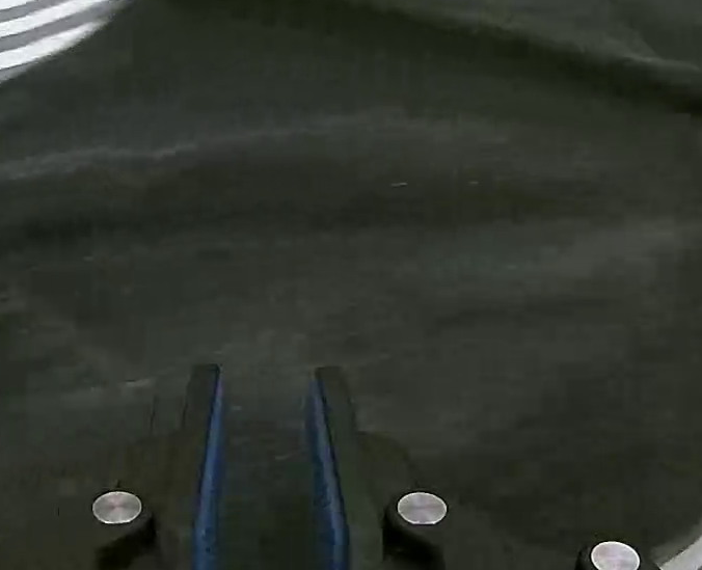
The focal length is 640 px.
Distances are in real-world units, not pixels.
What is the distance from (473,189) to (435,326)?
0.05 m

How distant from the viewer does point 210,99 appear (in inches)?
7.88

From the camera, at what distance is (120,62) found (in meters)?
0.20

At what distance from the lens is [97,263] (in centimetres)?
16.8

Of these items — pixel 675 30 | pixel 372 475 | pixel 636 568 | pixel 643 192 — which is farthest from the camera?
pixel 675 30

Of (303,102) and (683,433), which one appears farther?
(303,102)

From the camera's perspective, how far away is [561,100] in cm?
22.6

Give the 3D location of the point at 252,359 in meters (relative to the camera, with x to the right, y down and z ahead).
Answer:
(-0.025, 0.019, 0.162)

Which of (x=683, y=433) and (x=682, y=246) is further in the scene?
(x=682, y=246)

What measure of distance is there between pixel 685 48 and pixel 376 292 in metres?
0.20

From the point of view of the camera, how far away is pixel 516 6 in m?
0.25

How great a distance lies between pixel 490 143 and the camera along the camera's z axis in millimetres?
211

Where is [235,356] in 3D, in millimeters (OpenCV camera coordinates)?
(-29, 19, 162)

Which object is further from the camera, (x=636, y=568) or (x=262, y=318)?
(x=262, y=318)

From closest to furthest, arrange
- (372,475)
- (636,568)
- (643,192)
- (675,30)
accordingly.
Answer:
1. (636,568)
2. (372,475)
3. (643,192)
4. (675,30)

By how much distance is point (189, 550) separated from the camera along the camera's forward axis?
0.242ft

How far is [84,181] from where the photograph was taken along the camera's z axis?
179 millimetres

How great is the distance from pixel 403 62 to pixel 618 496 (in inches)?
6.30

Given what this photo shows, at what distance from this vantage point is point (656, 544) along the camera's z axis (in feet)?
0.50

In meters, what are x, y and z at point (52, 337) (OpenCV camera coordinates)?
(-0.077, 0.015, 0.155)

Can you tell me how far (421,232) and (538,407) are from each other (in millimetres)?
62

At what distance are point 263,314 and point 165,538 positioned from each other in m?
0.10

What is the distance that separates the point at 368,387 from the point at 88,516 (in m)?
0.10
